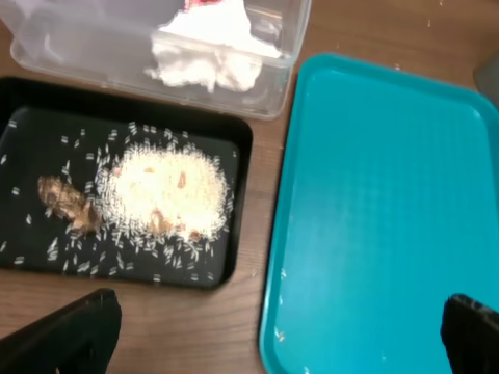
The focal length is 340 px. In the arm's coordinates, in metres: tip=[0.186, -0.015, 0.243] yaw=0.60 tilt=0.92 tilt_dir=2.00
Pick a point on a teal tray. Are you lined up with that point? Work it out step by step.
Teal tray: pixel (396, 235)
Spot straight below the gripper: (223, 335)
Offset right in the picture: about 0.191 m
Offset up in the picture: about 0.111 m
Picture right, in the arm's axes = (cos(yaw), sin(yaw)) = (cos(0.60), sin(0.60)) = (0.825, 0.565)
Picture up, in the arm's axes = (-sin(yaw), cos(yaw)) = (-0.565, 0.825)
Move = offset right * picture right + offset up * picture up = 0.191 * (0.825, 0.565) + 0.111 * (-0.565, 0.825) = (0.095, 0.199) m
New position = tip + move = (0.186, -0.015) + (0.095, 0.199) = (0.281, 0.184) m
Distance to move = sqrt(0.095^2 + 0.199^2) = 0.221 m
Lined up (within 0.02 m)? 0.221 >= 0.02, so no
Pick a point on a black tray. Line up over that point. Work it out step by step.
Black tray: pixel (26, 112)
Spot straight below the gripper: (223, 335)
Offset right in the picture: about -0.229 m
Offset up in the picture: about 0.216 m
Picture right, in the arm's axes = (cos(yaw), sin(yaw)) = (cos(0.60), sin(0.60)) = (0.825, 0.565)
Picture up, in the arm's axes = (-sin(yaw), cos(yaw)) = (-0.565, 0.825)
Move = offset right * picture right + offset up * picture up = -0.229 * (0.825, 0.565) + 0.216 * (-0.565, 0.825) = (-0.311, 0.049) m
New position = tip + move = (0.186, -0.015) + (-0.311, 0.049) = (-0.125, 0.034) m
Distance to move = sqrt((-0.311)^2 + 0.049^2) = 0.315 m
Lined up before the move (within 0.02 m)? 0.315 >= 0.02, so no
